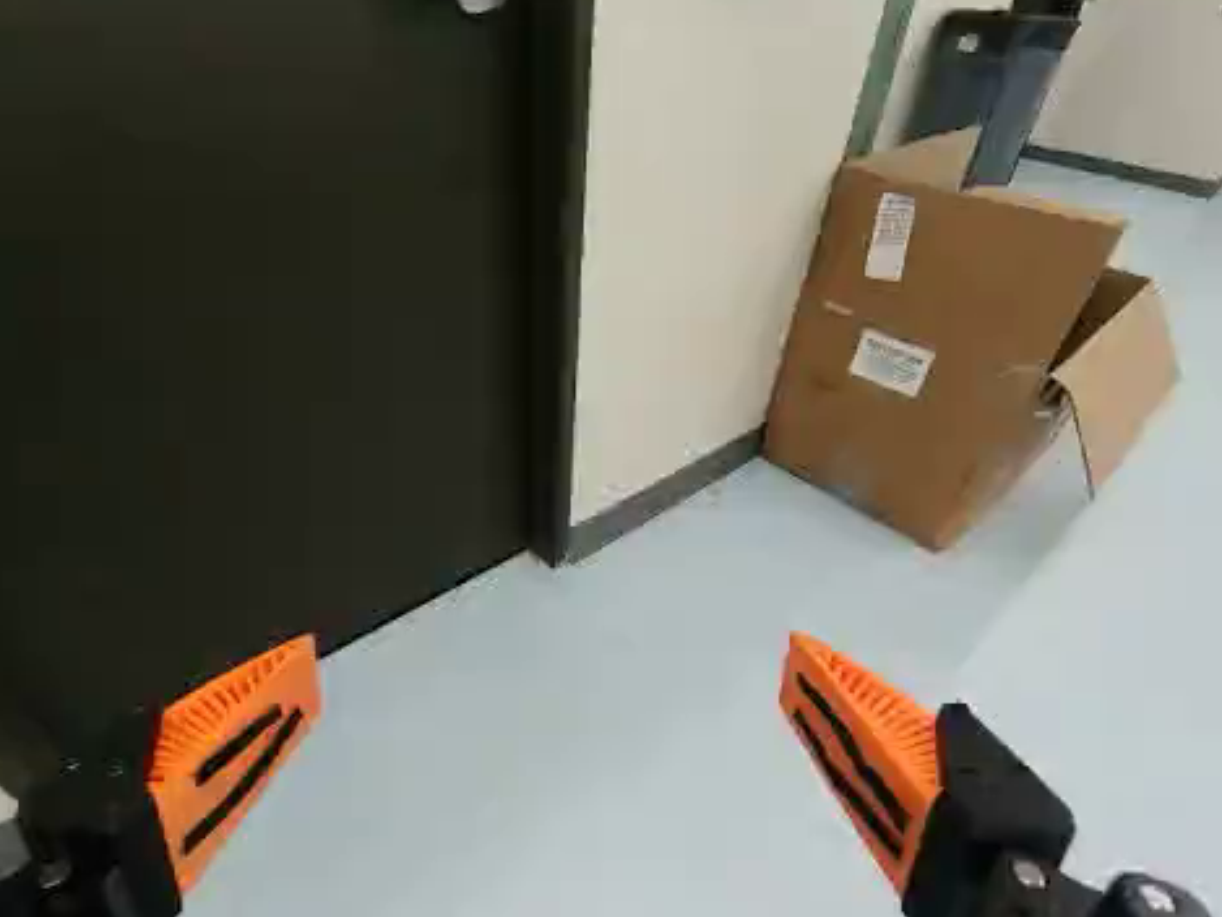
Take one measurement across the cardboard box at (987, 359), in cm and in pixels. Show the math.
True span ≈ 73.7 cm
Edges: (810, 261), (1134, 440)
Apparent span = √((1134 − 810)² + (440 − 261)²) = 370 px
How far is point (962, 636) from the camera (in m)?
1.143
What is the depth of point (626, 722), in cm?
100.2
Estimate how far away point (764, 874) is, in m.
0.834
